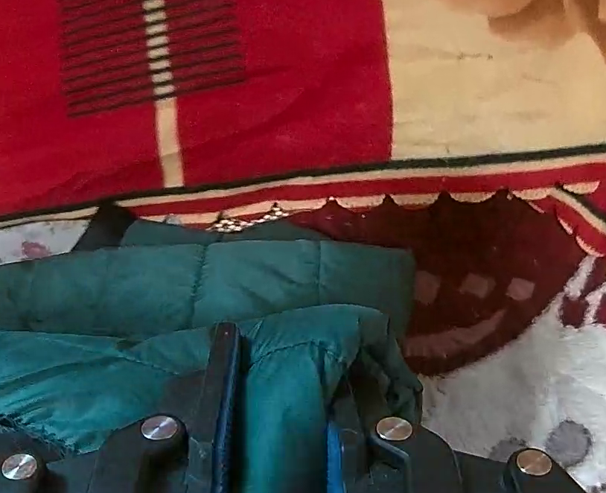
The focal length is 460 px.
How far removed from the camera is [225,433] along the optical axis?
0.255ft

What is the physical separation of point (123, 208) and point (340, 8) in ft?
0.618

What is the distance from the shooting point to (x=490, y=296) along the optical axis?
9.78 inches

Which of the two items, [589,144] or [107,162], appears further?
[107,162]

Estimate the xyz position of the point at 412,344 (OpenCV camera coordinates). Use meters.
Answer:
(0.059, 0.052, 0.238)

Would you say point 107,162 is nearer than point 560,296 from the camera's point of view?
No

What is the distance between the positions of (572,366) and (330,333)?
0.592ft

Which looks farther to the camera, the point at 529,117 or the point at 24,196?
the point at 24,196

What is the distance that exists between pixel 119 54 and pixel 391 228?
20.1 cm

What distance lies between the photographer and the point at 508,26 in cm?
22.9

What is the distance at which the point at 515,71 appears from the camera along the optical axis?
0.238 meters

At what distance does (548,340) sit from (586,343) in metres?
0.024

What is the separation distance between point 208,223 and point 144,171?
0.180 feet

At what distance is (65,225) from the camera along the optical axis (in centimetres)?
30.1

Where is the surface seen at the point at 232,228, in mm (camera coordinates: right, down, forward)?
(-46, -11, 299)

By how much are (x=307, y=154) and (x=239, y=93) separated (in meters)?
0.055

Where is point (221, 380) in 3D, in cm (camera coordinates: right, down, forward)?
(-1.6, 2.8, 9.1)

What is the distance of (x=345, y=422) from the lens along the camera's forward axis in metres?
0.084

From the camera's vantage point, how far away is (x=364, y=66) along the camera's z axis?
251 mm

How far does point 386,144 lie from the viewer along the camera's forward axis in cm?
26.9

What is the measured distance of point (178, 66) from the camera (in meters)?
0.252
